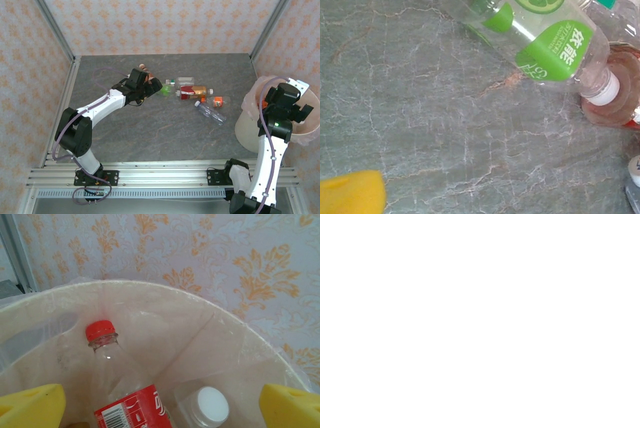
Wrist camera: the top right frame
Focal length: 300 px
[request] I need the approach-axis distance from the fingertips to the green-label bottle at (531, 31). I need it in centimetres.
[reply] approx. 10.7 cm
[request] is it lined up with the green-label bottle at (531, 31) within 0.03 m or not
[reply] yes
